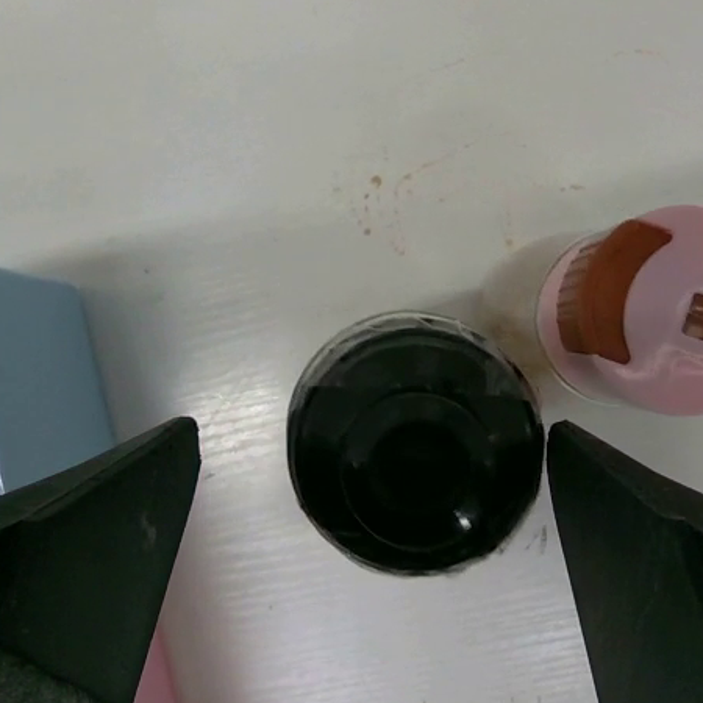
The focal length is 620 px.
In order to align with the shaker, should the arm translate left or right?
Right
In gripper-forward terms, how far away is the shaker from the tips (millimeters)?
12 mm
